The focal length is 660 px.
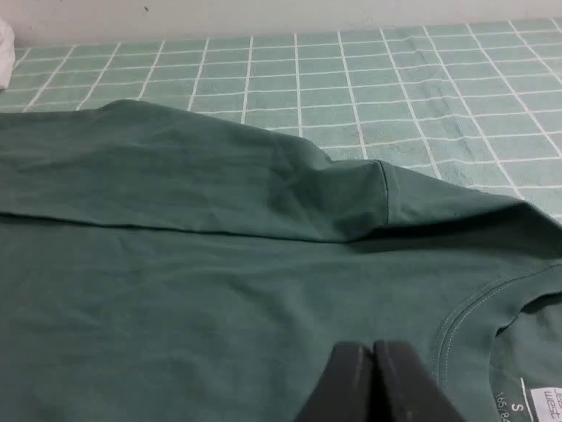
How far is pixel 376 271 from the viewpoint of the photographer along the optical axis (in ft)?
1.271

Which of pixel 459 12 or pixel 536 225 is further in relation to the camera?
pixel 459 12

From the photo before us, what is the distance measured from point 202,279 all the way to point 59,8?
0.497 metres

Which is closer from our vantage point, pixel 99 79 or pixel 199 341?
pixel 199 341

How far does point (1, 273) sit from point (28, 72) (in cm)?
36.2

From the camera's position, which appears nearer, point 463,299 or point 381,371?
point 381,371

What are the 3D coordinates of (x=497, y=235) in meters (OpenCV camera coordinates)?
(0.135, 0.015, 0.402)

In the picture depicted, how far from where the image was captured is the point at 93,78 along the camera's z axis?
0.693 metres

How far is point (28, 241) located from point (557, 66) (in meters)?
0.496

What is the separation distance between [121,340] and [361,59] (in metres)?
0.432

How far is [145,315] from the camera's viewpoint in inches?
14.83

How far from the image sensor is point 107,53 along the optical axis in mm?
752

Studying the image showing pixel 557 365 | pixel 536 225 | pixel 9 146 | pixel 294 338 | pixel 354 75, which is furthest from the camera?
pixel 354 75

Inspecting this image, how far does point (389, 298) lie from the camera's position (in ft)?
1.204

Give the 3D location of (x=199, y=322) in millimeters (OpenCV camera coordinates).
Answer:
(-44, 61, 368)

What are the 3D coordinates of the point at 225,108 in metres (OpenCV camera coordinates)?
(-0.049, -0.092, 0.607)

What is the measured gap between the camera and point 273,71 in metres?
0.678

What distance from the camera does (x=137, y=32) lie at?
30.89 inches

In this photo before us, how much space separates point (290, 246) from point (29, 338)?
0.505 ft

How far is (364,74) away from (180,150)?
227 millimetres

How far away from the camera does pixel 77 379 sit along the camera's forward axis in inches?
13.42

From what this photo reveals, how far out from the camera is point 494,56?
0.666m

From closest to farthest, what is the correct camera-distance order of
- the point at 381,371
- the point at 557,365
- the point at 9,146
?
the point at 381,371 → the point at 557,365 → the point at 9,146
